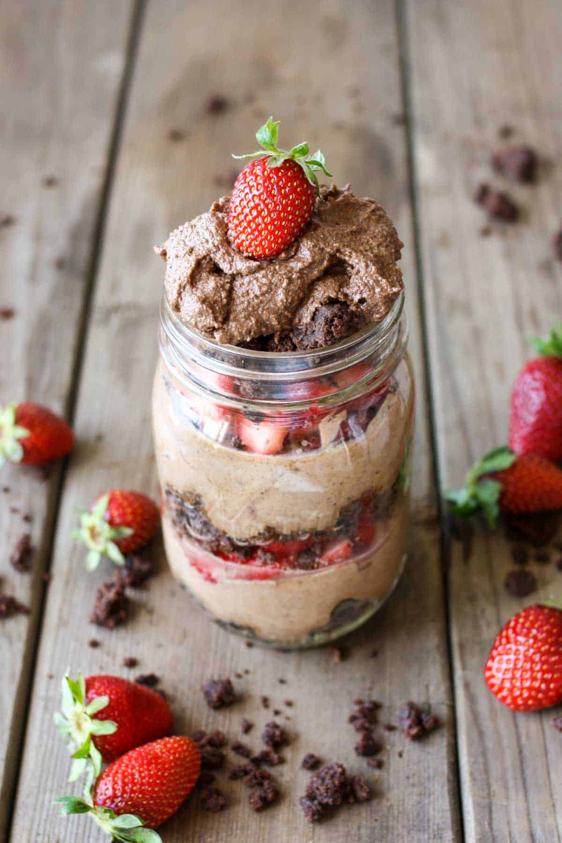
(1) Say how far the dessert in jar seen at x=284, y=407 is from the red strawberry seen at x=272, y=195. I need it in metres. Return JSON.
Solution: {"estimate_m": 0.068}
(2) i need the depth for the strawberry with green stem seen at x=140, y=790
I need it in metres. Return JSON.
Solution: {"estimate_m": 0.502}
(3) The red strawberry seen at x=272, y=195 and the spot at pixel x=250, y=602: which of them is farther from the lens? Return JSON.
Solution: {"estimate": "spot at pixel x=250, y=602"}
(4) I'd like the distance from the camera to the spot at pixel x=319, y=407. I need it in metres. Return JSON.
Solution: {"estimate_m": 0.481}
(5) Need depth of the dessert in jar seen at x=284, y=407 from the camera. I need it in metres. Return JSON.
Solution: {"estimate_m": 0.478}
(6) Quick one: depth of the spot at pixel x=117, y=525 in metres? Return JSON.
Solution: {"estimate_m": 0.582}
